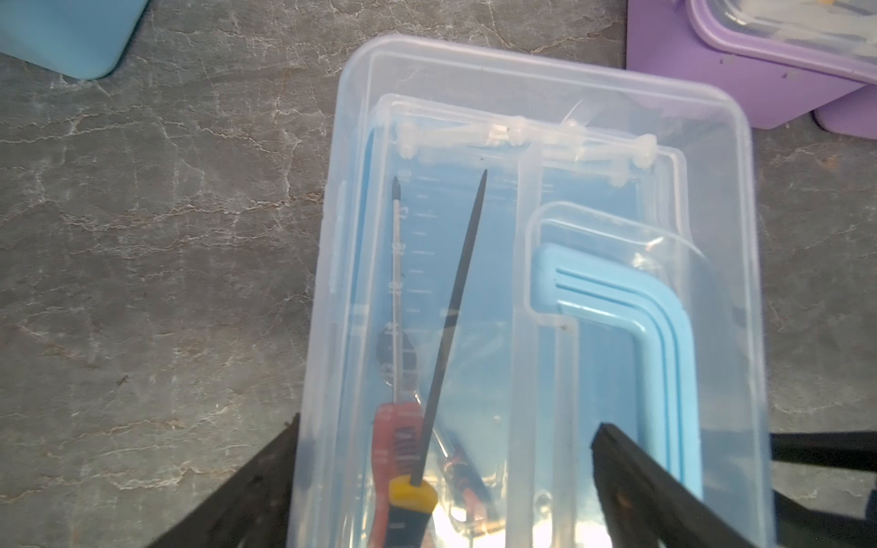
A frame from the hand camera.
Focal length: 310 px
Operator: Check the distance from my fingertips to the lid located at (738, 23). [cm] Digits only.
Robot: 26.2
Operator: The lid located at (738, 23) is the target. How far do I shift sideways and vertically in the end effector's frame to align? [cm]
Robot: 17.1 right, 12.7 up
